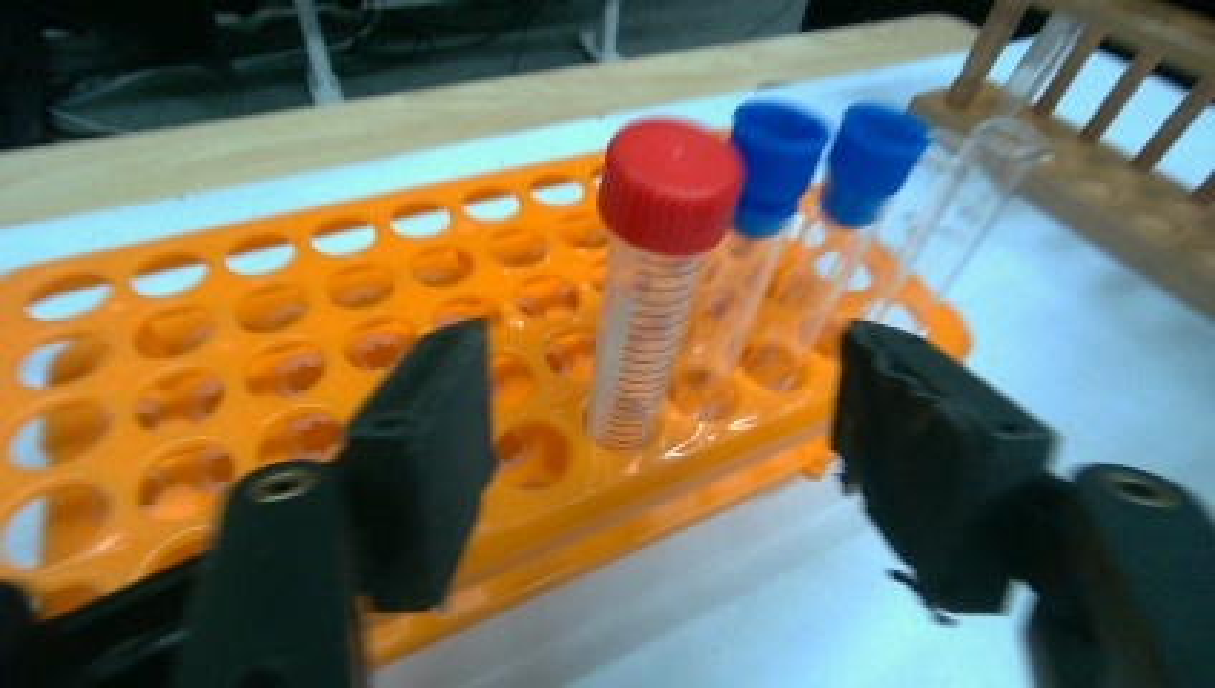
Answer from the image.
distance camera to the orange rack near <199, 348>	0.150 meters
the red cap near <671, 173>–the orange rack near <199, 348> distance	0.127 meters
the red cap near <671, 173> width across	0.019 meters
